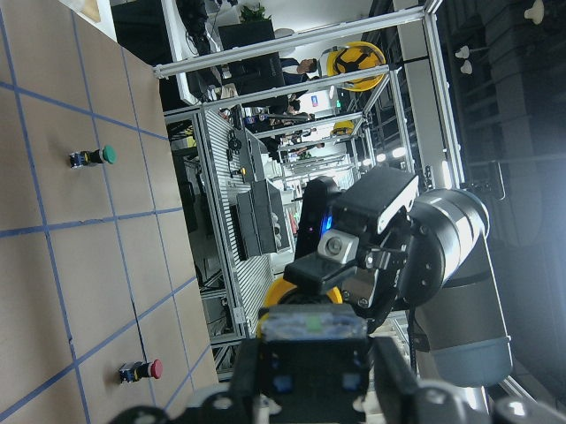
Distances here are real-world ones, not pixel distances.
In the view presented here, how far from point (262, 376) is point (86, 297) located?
29.67 inches

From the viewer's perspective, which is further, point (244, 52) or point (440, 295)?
point (244, 52)

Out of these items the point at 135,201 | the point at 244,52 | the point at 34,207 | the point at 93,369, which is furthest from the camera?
the point at 244,52

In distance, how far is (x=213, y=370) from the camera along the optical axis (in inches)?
56.00

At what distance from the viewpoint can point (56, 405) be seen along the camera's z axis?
644 millimetres

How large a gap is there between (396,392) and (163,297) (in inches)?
43.07

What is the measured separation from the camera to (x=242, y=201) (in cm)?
227.7

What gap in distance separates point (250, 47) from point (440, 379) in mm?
1167

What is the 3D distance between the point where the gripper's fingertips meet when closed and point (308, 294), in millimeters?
30

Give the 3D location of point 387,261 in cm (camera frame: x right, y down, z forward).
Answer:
(5.9, 2.8, 23.8)

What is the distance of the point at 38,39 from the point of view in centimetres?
77.5

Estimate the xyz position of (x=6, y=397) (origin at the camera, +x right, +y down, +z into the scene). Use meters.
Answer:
(-0.379, 0.251, 0.553)

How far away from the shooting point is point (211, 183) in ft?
6.60

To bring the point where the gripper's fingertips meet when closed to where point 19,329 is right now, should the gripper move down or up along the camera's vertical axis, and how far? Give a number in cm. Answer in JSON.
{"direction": "down", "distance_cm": 11.4}

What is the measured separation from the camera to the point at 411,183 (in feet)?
0.78

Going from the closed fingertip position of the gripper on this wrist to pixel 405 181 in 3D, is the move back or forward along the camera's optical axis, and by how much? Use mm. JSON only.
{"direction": "forward", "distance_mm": 74}

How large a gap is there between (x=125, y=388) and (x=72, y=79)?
26.06 inches

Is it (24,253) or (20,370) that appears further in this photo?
(24,253)

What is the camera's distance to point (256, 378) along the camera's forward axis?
0.12 meters

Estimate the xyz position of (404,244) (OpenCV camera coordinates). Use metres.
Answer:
(0.077, 0.020, 0.265)

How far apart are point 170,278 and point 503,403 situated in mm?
1176

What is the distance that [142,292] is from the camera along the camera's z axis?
1.01m

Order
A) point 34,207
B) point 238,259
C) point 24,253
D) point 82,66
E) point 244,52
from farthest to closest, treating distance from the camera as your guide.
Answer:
point 238,259
point 244,52
point 82,66
point 34,207
point 24,253

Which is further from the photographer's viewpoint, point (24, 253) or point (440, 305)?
point (24, 253)

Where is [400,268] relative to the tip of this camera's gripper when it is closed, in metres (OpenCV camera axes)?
(0.063, -0.022, 0.108)

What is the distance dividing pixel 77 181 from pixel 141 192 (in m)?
0.29

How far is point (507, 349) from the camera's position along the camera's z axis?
15.77 inches
